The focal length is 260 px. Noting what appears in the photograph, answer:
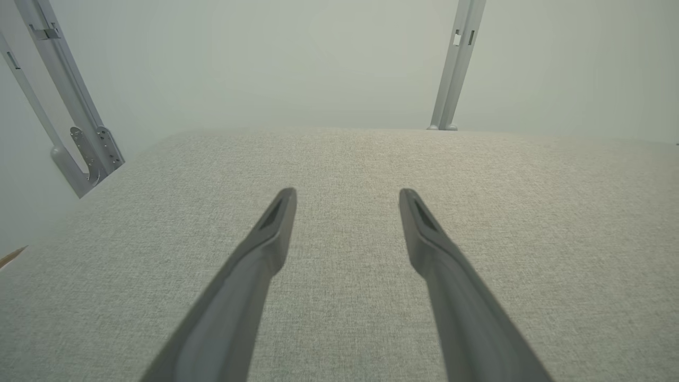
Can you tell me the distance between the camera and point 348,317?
0.174 meters

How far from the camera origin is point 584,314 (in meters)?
0.179

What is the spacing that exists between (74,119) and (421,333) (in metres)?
0.870

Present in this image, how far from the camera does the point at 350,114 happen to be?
27.14 inches

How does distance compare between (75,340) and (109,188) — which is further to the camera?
(109,188)

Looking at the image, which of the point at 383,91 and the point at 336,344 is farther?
the point at 383,91

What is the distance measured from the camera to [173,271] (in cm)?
19.5

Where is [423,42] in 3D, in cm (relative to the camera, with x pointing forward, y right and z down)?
(59.6, 19.0, -32.7)

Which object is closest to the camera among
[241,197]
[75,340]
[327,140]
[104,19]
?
[75,340]

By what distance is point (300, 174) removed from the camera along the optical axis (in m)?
0.301

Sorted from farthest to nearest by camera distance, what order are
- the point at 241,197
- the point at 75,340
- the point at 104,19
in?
the point at 104,19, the point at 241,197, the point at 75,340

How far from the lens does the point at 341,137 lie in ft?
1.273

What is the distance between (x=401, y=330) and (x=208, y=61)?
2.220ft

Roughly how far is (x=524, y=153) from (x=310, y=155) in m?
0.305

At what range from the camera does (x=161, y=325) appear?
0.164 m

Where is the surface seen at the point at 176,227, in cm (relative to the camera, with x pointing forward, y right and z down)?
(23.1, -14.9, 4.1)

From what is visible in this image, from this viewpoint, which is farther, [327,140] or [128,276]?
[327,140]

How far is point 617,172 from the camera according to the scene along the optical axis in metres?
0.338

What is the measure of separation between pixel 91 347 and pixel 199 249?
88 mm

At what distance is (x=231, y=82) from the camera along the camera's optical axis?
2.067ft

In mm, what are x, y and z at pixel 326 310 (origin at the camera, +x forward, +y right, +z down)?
(176, -10, 87)

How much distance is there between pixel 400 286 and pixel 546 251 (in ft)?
0.455

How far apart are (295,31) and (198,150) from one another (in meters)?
0.385
